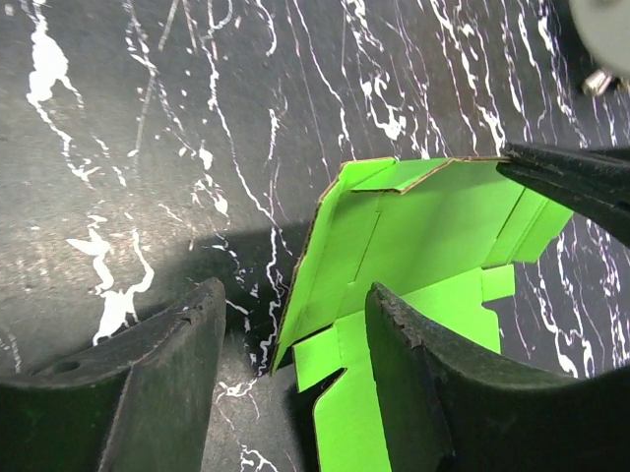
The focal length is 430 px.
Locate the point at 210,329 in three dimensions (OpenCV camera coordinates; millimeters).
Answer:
(-31, 28, 126)

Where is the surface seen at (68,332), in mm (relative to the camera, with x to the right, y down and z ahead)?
(-86, 34, 145)

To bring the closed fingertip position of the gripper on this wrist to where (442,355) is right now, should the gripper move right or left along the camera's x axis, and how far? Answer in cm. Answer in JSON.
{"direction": "right", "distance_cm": 3.2}

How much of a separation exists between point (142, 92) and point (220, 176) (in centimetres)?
4.8

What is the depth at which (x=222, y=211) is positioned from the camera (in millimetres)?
190

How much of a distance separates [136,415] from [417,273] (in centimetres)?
17.1

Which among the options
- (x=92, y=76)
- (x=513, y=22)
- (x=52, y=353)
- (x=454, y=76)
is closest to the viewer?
(x=52, y=353)

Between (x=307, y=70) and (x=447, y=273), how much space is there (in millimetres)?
137

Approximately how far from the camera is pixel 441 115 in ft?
1.02

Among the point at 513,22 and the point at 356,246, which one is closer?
the point at 356,246

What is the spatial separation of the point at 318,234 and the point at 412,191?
46 millimetres

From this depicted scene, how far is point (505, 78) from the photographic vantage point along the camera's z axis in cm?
38.3

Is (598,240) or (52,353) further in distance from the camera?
(598,240)

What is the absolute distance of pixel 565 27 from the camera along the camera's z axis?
0.50m

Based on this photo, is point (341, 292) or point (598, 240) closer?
point (341, 292)

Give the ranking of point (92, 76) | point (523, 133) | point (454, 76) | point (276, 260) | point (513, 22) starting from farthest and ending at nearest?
point (513, 22), point (523, 133), point (454, 76), point (276, 260), point (92, 76)

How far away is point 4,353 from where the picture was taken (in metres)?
0.13

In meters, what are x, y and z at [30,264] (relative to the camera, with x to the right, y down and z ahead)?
(-0.098, 0.010, 0.141)

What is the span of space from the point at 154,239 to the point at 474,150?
0.26 m

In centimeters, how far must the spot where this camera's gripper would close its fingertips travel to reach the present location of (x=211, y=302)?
3.4

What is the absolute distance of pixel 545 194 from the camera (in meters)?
0.15

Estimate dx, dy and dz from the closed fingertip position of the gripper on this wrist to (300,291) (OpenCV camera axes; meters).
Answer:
(0.002, 0.002, 0.016)

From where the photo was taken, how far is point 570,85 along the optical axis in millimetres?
476

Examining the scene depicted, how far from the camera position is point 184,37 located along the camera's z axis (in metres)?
0.19

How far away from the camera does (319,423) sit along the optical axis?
0.19m

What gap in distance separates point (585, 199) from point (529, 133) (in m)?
0.28

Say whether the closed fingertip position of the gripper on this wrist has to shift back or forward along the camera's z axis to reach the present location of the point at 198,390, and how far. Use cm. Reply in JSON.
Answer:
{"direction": "back", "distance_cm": 3.8}
